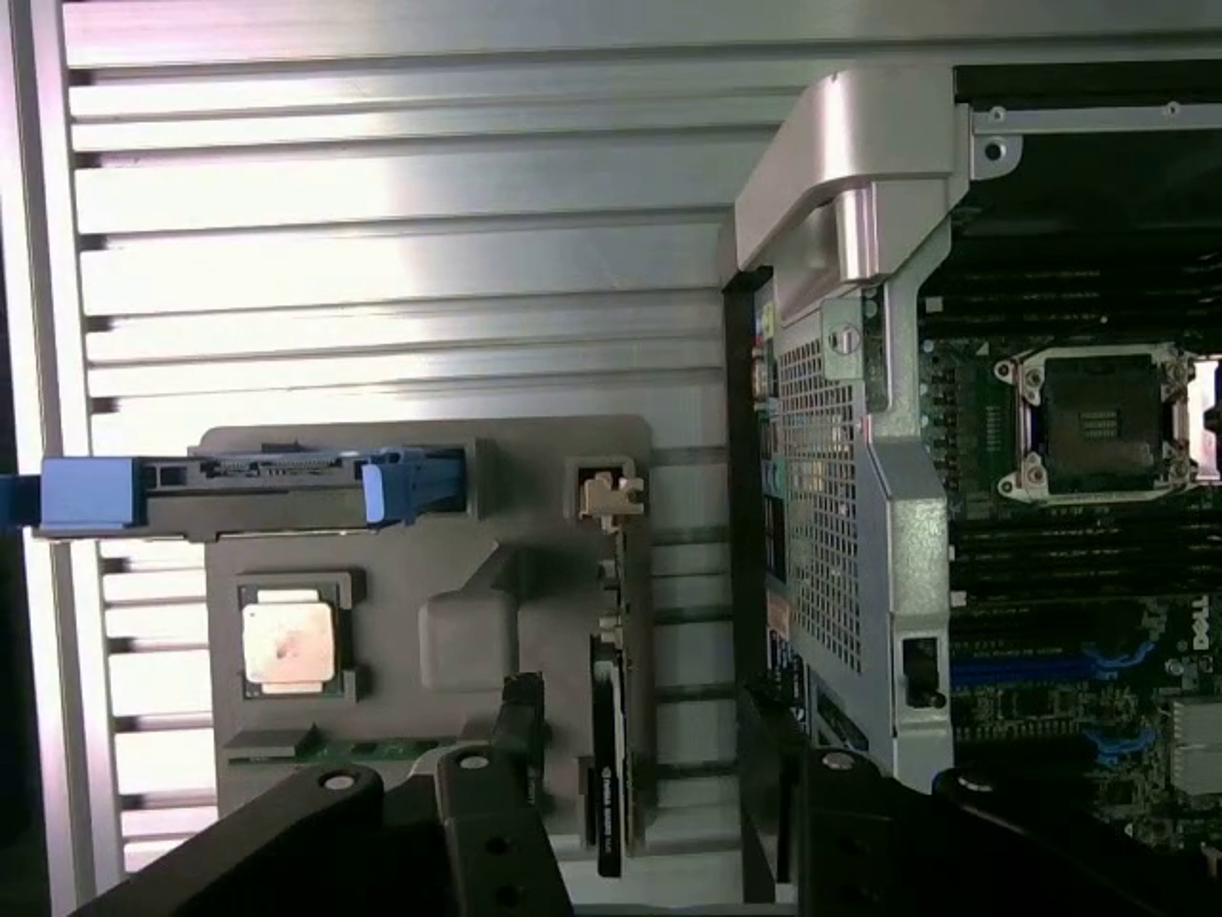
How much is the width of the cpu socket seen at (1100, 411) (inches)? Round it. About 3 inches.
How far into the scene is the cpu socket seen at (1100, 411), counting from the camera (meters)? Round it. About 0.36 meters.
